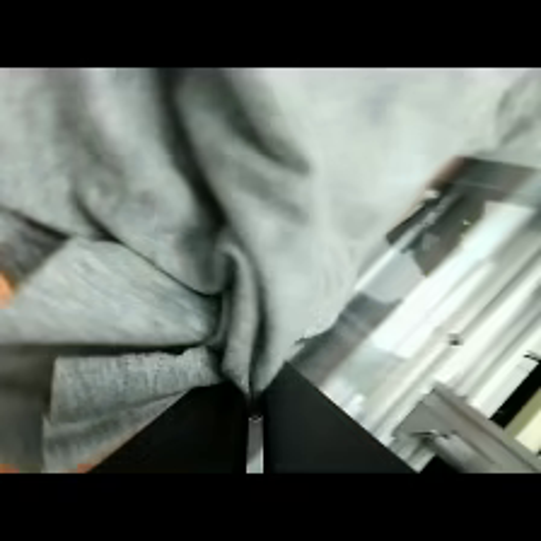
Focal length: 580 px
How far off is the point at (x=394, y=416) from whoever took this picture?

0.404 m or so.

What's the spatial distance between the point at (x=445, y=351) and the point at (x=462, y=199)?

About 0.133 m, straight-line.

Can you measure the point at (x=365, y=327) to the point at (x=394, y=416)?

Around 0.107 m, point to point.

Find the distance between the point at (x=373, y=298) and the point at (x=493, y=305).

0.142 m

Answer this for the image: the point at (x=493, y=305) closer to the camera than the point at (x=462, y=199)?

no

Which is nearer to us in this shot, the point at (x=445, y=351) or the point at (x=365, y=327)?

It looks like the point at (x=365, y=327) is nearer.

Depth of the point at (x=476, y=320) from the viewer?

Roughly 0.417 m.

